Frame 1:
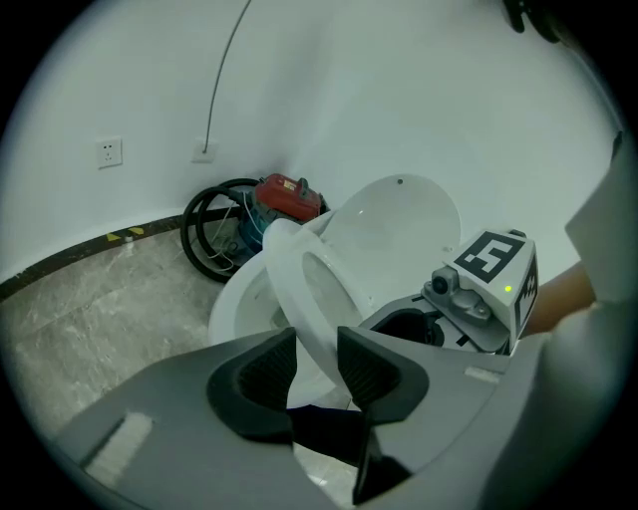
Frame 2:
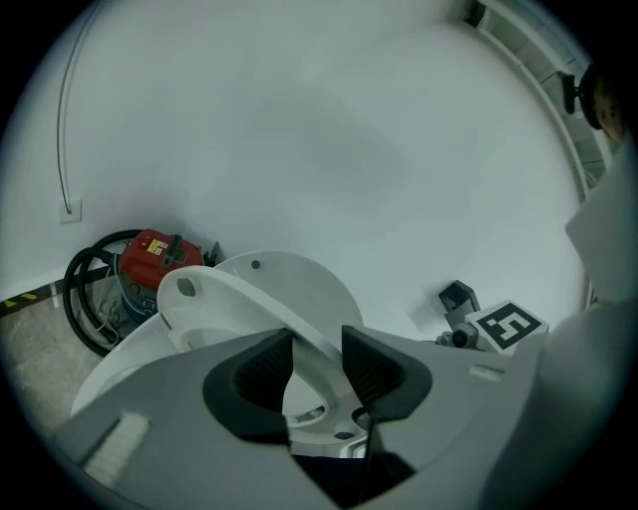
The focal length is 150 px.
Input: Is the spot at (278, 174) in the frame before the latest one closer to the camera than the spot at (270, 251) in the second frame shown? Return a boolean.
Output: false
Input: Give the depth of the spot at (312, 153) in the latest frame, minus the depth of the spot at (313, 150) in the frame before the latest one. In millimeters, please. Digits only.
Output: -307
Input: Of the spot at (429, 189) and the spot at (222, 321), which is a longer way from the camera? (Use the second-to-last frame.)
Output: spot at (429, 189)
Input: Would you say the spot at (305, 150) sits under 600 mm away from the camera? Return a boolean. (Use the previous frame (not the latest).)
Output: false
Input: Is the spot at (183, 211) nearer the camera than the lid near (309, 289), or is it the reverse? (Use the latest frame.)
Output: lid near (309, 289)
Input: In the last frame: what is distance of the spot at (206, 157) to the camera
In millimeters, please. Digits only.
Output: 469
